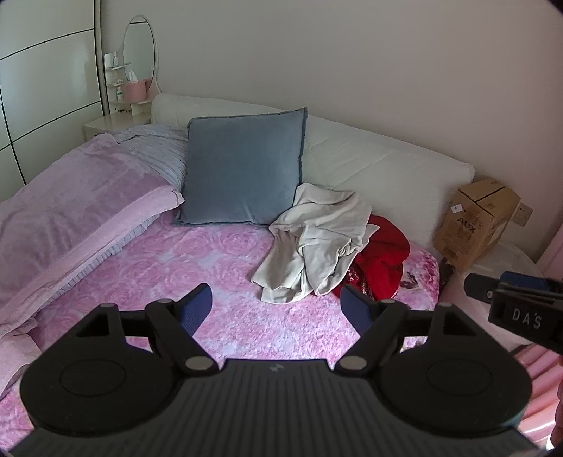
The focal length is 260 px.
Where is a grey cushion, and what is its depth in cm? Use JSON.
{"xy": [243, 165], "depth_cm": 82.4}
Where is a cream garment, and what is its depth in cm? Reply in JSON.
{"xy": [321, 233], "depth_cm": 74.8}
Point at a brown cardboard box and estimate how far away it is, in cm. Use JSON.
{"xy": [481, 208], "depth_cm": 58.7}
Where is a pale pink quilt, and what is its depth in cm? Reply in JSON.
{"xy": [165, 262], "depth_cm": 73.0}
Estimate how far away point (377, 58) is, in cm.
76.3
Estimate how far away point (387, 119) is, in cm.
87.0
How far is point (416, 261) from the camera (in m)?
0.768
